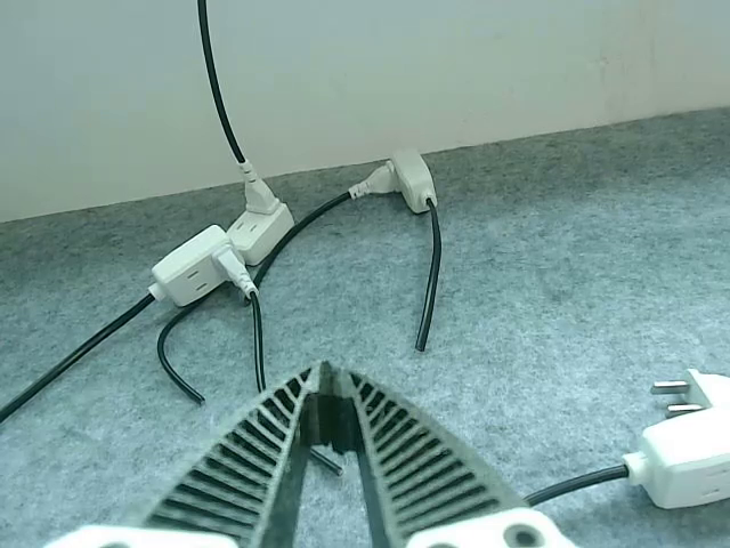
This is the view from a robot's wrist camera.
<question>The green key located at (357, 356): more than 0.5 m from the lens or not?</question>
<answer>I can't spot any green key.</answer>
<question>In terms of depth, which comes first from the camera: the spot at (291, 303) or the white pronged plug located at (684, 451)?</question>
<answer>The white pronged plug located at (684, 451)</answer>
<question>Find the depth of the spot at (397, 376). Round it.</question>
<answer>0.26 m</answer>
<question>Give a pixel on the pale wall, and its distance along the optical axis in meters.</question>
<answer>(457, 69), 0.40 m</answer>
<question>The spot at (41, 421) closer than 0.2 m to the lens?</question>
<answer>No</answer>
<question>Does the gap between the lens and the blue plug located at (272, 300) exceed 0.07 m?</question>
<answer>I'd need a view that shows the blue plug, and this one doesn't.</answer>
